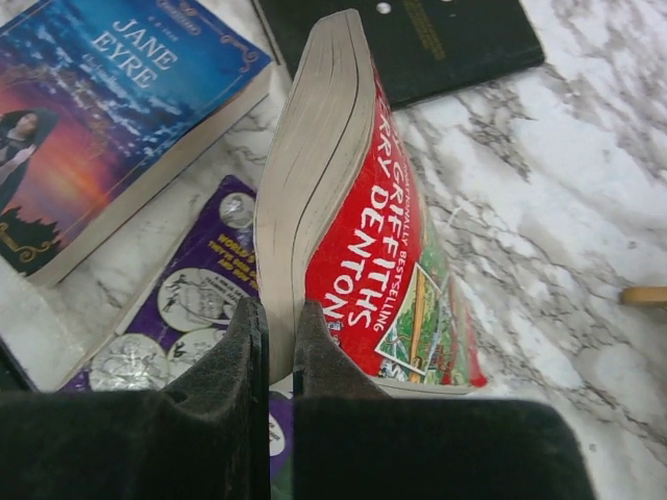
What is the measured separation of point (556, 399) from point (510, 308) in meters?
0.074

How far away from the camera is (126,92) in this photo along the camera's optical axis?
28.8cm

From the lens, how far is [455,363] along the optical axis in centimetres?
23.0

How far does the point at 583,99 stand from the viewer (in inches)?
16.10

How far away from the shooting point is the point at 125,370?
0.245 metres

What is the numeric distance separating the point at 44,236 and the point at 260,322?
0.202 metres

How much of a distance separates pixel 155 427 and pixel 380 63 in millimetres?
353

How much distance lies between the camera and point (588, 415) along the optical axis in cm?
34.8

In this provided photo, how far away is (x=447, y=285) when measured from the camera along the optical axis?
0.764 ft

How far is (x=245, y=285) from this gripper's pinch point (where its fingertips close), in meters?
0.128

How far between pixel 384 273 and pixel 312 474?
5.25 inches

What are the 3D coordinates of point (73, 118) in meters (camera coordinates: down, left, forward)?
(-0.084, 0.166, 0.277)

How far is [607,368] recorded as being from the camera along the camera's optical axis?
14.17 inches

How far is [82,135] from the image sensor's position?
276mm

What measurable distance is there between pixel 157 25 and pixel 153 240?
148 millimetres

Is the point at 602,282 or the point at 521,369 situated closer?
the point at 521,369

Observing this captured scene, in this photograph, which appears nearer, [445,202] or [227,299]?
[227,299]

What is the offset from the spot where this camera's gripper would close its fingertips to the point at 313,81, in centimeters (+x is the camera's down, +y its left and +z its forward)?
(-7.6, -0.8, 0.3)

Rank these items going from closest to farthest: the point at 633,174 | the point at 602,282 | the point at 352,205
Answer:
1. the point at 352,205
2. the point at 602,282
3. the point at 633,174

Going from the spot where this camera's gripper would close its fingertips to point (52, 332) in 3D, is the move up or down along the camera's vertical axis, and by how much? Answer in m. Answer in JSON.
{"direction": "down", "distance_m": 0.033}

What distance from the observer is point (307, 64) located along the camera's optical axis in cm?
15.3

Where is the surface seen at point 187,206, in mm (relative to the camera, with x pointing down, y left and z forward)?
(-30, 103, 310)

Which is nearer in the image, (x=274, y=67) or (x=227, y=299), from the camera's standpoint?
(x=227, y=299)

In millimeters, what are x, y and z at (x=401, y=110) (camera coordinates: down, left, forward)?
(-111, -54, 365)

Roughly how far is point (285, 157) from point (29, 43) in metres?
0.252

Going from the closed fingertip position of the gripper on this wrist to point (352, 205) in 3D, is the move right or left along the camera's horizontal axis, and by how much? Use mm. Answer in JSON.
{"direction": "right", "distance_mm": 21}

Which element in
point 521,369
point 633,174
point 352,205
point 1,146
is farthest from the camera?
point 633,174
